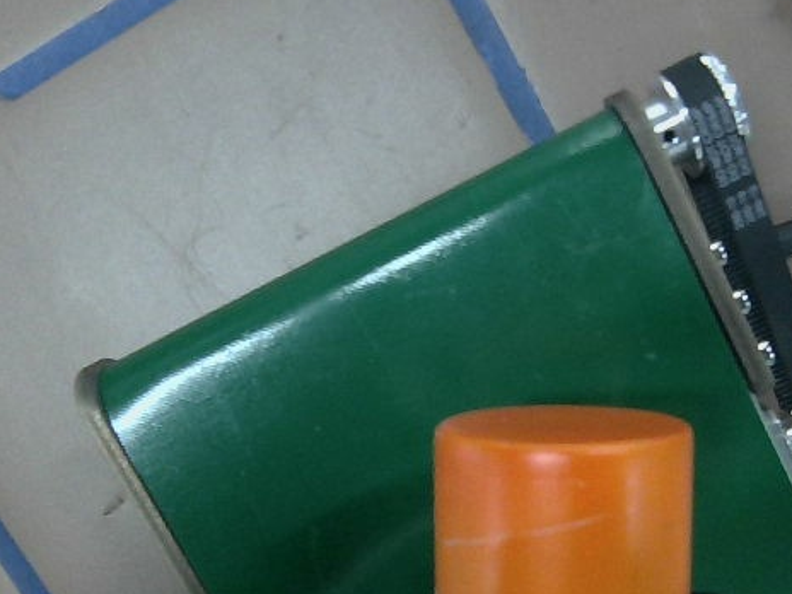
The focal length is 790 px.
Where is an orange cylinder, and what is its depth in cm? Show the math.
Position in the image: (564, 500)
Endpoints: (436, 585), (688, 585)
Size in pixels = 688 - 436 = 252 px
True size: about 4.5 cm
Distance = focal length * true size / size in pixels = 790 * 4.5 / 252 = 14.1 cm
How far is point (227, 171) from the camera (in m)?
0.264
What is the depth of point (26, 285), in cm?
27.2
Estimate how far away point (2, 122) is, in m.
0.264
